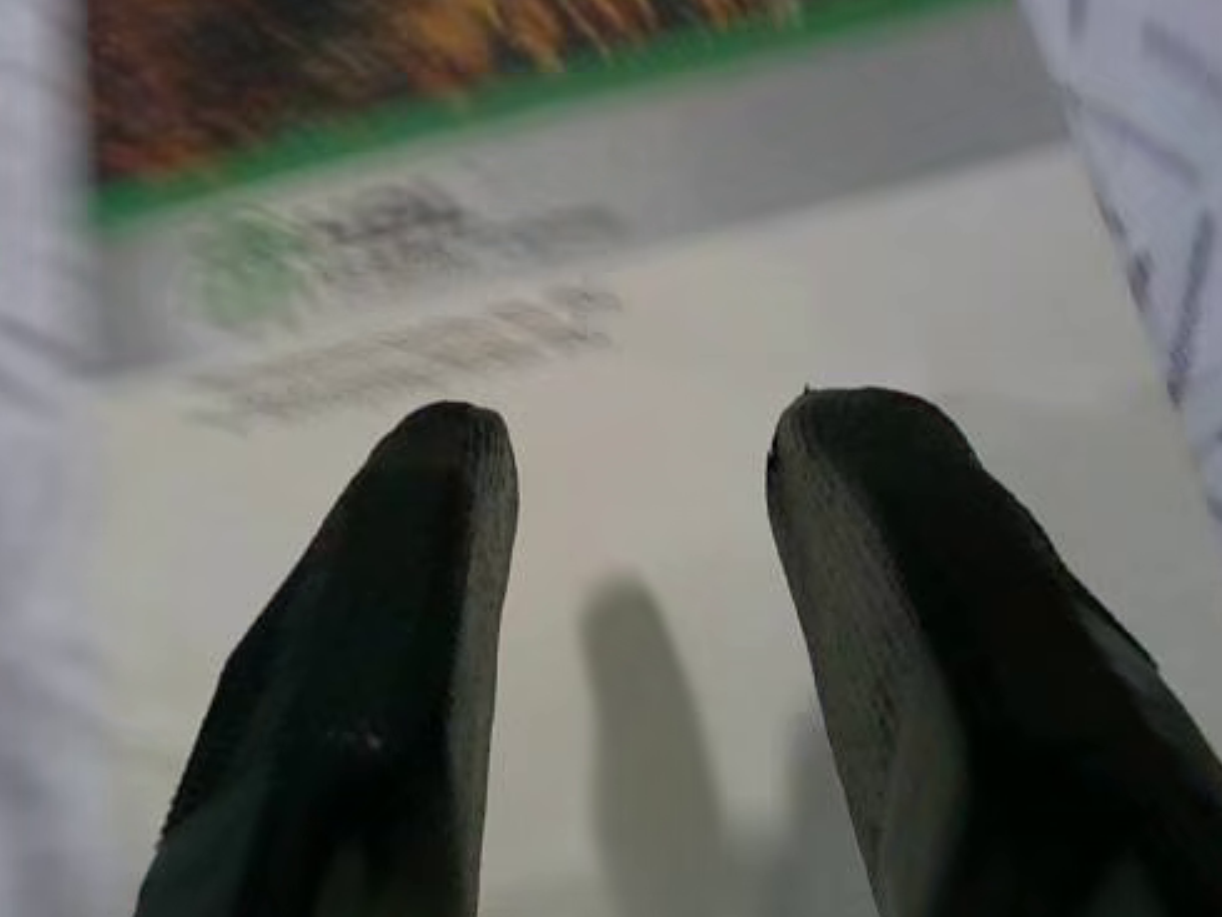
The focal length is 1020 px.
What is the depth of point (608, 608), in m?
0.159
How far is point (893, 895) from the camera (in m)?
0.073
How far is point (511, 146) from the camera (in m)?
0.181
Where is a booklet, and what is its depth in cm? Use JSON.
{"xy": [598, 101], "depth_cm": 18.0}
